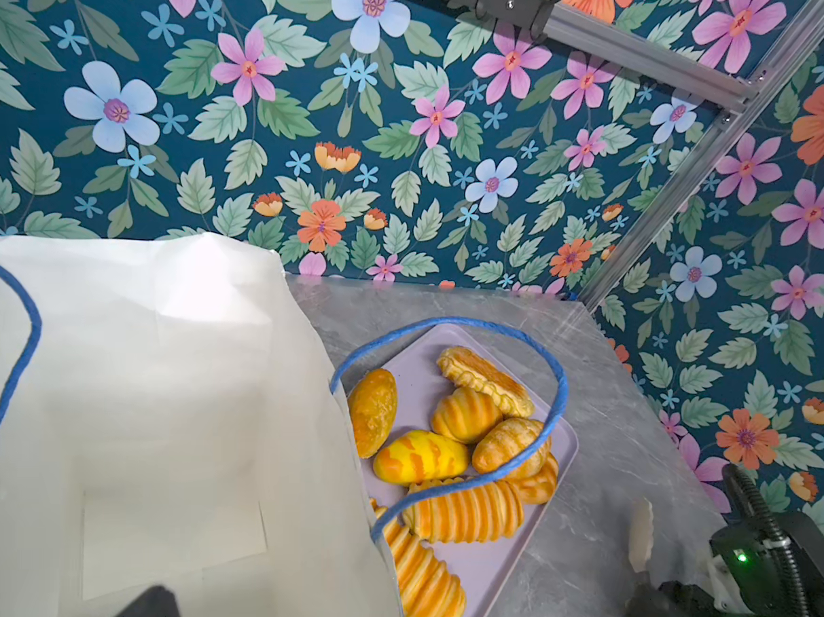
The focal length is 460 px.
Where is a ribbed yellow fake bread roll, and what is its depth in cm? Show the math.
Pixel: (463, 366)
Opposite edges: (440, 353), (533, 410)
Apparent span = √((533 - 440)² + (410 - 353)²) = 109 px
Real span ≈ 14.6 cm
Depth = focal length · real span / apparent span = 460 · 14.6 / 109 = 61.6 cm
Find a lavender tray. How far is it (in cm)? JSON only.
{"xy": [481, 563], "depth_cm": 51.1}
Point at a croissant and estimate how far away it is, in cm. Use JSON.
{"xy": [477, 515], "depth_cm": 50.3}
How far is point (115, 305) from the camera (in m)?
0.271
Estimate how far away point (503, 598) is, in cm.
49.4
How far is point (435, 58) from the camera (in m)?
0.541
